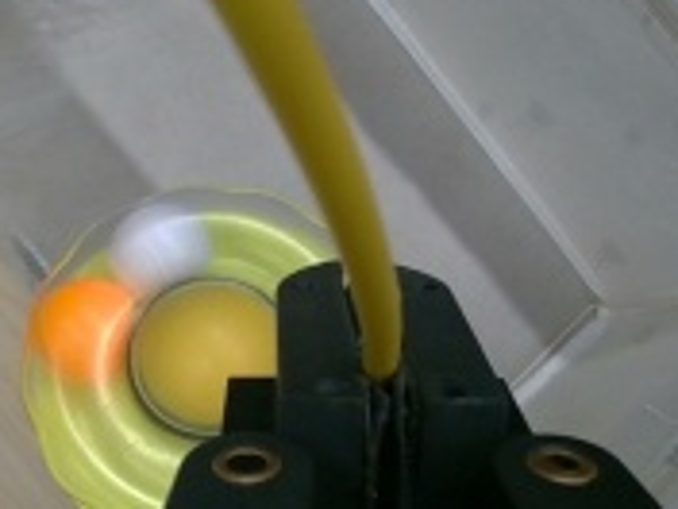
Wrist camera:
Prompt: Please tell me the depth of the point at (487, 491) as seen from the camera.
[A] 7.7 centimeters
[B] 11.5 centimeters
[C] 5.2 centimeters
Response: A

Prompt: At what distance from the camera does the point at (625, 214) appear?
[A] 81.4 centimeters
[B] 47.4 centimeters
Response: B

Prompt: quick q: the point at (302, 360) under 22 centimeters from the cam?
[A] Yes
[B] No
Response: A

Prompt: What distance separates the point at (433, 499) from the camera?
[A] 31.0 centimeters
[B] 16.0 centimeters
[C] 8.2 centimeters
[D] 60.0 centimeters
Response: C

Prompt: Give me the difference in range between the point at (394, 140) and the point at (313, 329), the first being farther.
[A] 41.0 centimeters
[B] 126.4 centimeters
[C] 72.0 centimeters
[D] 221.8 centimeters
Response: A

Prompt: Tell me if the white fabric box at pixel (625, 109) is beyond 80 centimeters from the camera.
[A] Yes
[B] No
Response: B

